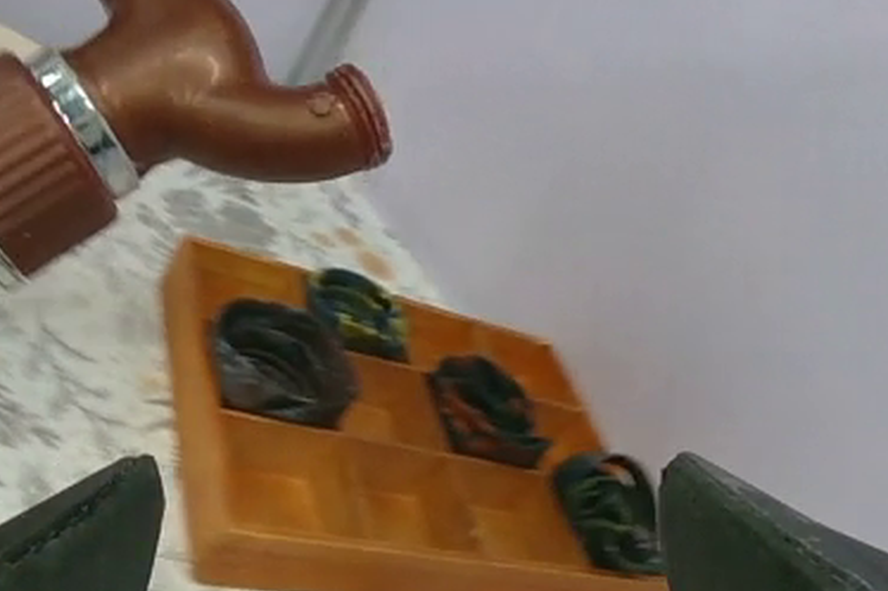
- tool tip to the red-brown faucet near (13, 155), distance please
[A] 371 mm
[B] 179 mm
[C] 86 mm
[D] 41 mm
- [C] 86 mm
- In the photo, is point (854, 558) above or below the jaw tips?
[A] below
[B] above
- [A] below
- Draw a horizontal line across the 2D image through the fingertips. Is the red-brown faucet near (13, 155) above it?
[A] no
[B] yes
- [B] yes
